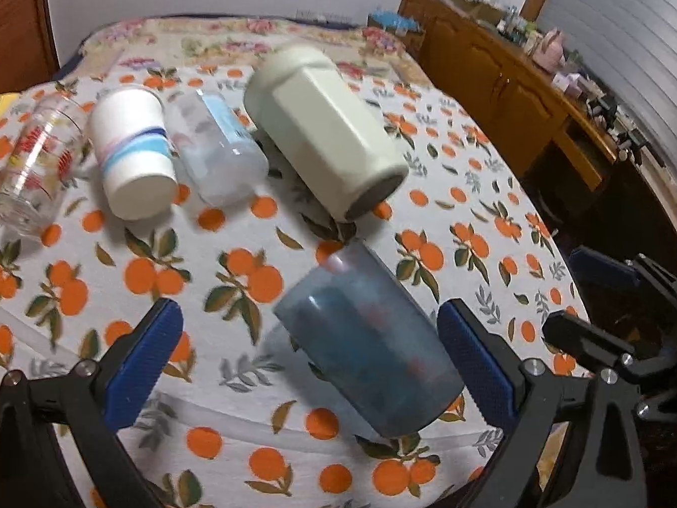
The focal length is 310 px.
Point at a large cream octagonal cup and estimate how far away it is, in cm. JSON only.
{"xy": [329, 135], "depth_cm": 20.7}
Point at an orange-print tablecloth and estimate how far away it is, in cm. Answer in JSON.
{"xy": [224, 276], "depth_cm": 19.8}
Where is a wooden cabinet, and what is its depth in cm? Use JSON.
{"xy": [515, 90], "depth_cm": 118.0}
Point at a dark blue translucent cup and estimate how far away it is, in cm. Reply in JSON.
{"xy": [367, 344], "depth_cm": 13.1}
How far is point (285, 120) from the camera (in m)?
0.224
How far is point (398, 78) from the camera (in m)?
1.057
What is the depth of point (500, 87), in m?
1.268
